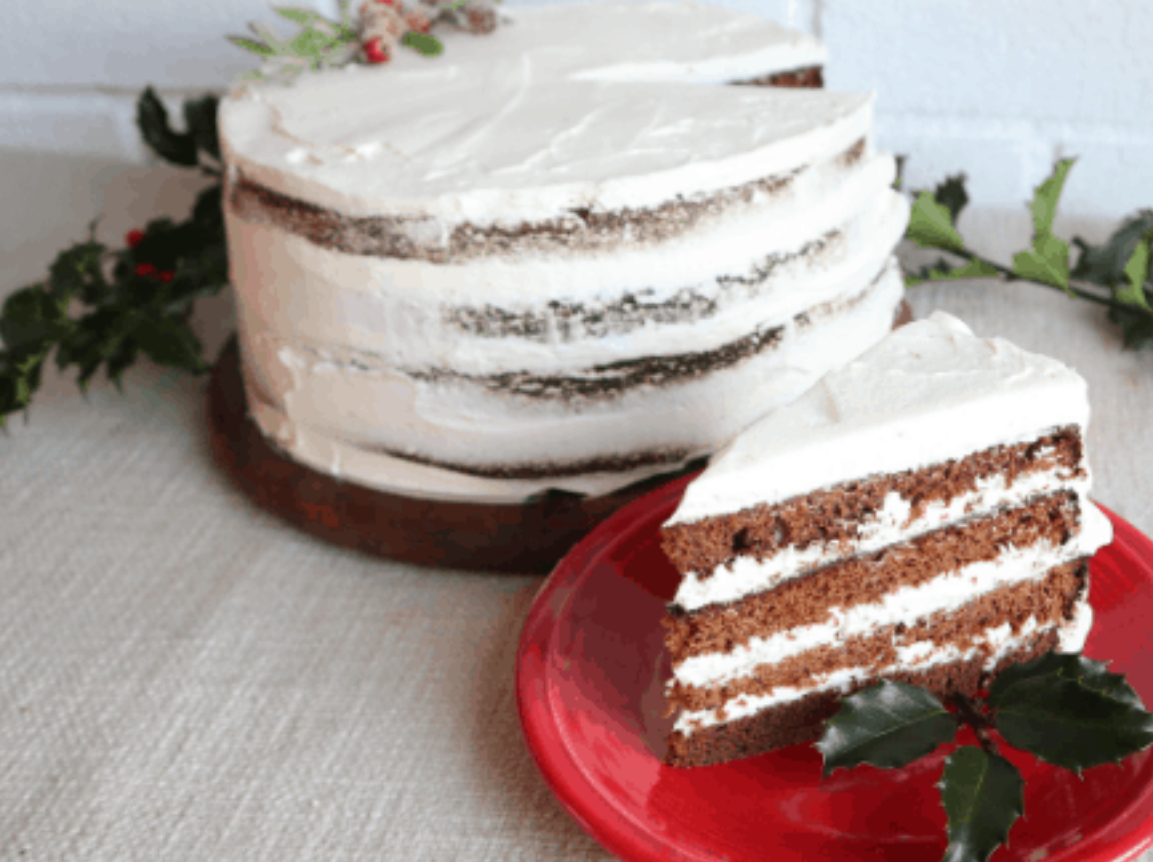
I'd like to know the distance between the red plate at (858,810) and the gingerbread cake slice at (882,538). (Unit: mm) Digits only. Answer: 71
how wide would u say the gingerbread cake slice at (882,538) is
(Unit: mm) Digits only. Answer: 89
how long is the wooden cake stand at (403,512)
(Unit: mm) Digits only. Answer: 217
Distance of the wooden cake stand at (403,512) relative to the holly sprig at (97,301), in mm? Digits only. Answer: 172
